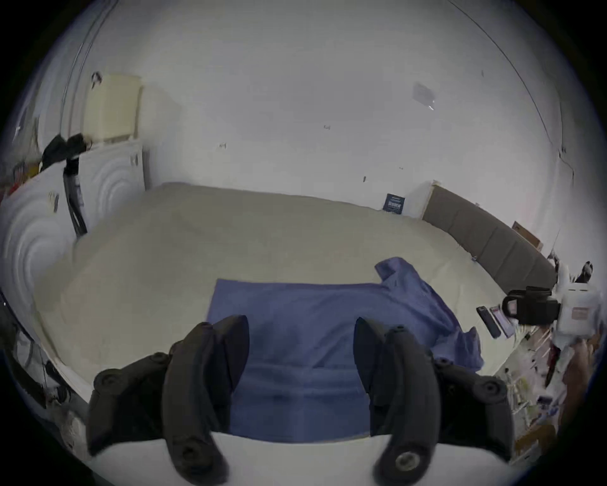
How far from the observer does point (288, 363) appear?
0.27 meters

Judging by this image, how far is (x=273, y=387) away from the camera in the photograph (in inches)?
9.00

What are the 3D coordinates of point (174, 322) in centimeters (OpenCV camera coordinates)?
(-26.2, 16.0, 27.9)

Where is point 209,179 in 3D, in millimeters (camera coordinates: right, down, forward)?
(-648, -440, 1072)

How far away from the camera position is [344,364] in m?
0.28

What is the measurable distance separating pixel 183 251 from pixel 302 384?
0.46m

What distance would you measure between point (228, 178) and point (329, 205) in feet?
2.27

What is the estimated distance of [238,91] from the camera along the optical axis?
0.79 meters

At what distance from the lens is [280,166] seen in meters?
1.08

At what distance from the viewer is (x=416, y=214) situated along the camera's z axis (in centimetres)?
133.3

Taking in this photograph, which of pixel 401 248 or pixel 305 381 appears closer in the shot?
pixel 305 381

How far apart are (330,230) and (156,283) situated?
641 millimetres

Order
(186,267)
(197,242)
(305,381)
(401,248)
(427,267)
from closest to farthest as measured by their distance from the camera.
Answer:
(305,381) < (186,267) < (197,242) < (427,267) < (401,248)

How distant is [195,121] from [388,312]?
141.3 cm

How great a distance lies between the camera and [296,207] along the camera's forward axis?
92.4cm

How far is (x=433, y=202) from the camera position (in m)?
1.13

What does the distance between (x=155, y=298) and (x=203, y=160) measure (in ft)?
3.38

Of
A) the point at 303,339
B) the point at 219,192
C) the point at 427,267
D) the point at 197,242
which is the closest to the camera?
the point at 303,339

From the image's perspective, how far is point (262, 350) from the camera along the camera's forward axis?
11.19 inches

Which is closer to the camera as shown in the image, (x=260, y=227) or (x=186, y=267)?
(x=186, y=267)

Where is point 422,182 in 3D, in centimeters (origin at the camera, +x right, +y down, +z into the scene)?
(95.2, -49.5, 118.5)

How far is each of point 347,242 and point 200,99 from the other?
4.074 feet

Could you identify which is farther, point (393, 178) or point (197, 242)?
point (393, 178)
